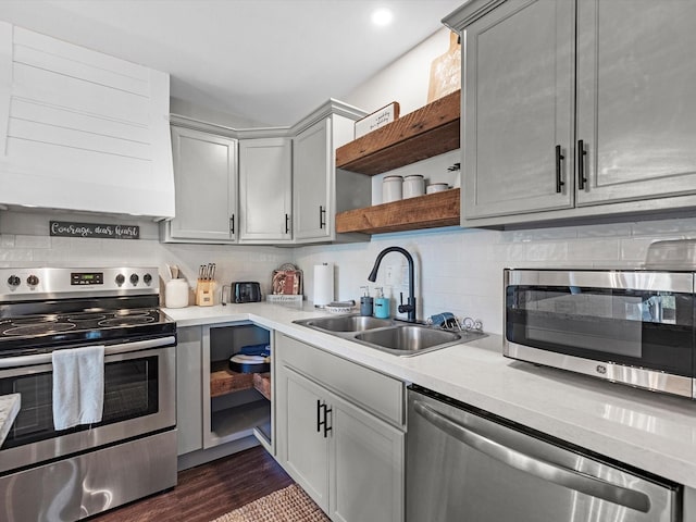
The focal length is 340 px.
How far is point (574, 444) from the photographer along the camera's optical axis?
76 cm

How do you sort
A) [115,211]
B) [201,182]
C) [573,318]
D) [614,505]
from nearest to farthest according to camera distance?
1. [614,505]
2. [573,318]
3. [115,211]
4. [201,182]

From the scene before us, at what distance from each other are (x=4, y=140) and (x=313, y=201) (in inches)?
64.5

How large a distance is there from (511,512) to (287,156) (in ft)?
7.87

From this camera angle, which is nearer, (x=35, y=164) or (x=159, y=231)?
(x=35, y=164)

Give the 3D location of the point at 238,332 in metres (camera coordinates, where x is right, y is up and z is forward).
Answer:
(-0.88, -0.58, 2.74)

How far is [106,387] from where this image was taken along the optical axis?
171 cm

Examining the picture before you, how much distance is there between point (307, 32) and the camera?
1.87 m

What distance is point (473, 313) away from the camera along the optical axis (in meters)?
1.68

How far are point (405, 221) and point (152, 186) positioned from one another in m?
1.60

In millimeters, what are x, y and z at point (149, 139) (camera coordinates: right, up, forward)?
(-1258, 769, 2148)

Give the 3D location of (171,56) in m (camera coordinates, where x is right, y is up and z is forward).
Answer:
(-1.08, 1.25, 2.07)

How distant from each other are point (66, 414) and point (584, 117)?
7.81 feet

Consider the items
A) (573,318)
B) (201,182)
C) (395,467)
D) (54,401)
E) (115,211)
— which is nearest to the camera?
(573,318)

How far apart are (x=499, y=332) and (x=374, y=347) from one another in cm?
64

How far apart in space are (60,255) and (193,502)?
169 centimetres

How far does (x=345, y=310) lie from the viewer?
2.21 m

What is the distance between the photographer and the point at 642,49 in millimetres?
906

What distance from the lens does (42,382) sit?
1557mm

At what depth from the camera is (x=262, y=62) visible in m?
2.15

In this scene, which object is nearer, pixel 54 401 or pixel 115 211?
pixel 54 401

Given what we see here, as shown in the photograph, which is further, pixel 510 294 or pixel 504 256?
pixel 504 256

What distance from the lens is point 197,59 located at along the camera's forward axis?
82.8 inches
